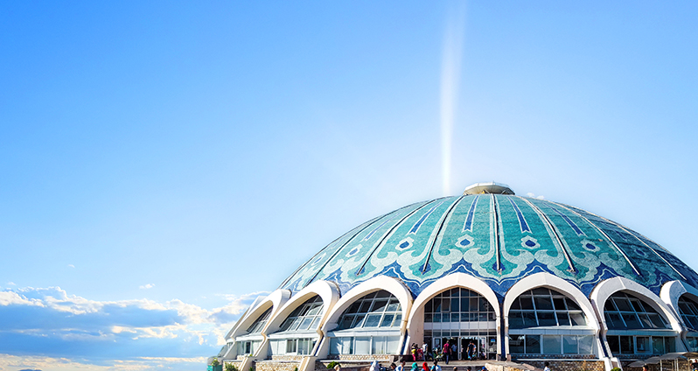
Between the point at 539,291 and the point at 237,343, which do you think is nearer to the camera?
the point at 539,291

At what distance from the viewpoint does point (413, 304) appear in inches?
1272

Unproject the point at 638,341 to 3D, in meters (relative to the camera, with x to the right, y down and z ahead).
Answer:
(15.76, 8.51, 31.28)

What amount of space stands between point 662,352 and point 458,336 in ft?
36.7

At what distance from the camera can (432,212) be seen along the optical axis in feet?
136

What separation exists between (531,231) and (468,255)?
4.97 meters

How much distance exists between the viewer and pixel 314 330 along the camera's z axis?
33812mm

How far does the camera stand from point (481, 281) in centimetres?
3241

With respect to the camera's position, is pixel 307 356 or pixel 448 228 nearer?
pixel 307 356

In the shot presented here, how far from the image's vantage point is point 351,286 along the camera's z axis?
35406 mm

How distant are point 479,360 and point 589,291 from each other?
7804 mm

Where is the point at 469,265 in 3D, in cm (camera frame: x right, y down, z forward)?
(712, 474, 3400)

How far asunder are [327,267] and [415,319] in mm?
9013

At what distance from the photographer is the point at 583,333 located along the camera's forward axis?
30531 mm

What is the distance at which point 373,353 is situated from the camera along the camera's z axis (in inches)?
1246

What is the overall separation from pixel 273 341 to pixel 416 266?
33.2ft

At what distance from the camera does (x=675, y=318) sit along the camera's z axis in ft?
106

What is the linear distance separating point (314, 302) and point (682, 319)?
872 inches

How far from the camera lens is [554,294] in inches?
1291

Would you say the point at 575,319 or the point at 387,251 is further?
the point at 387,251

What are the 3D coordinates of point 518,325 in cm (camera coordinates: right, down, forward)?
(921, 759, 3122)
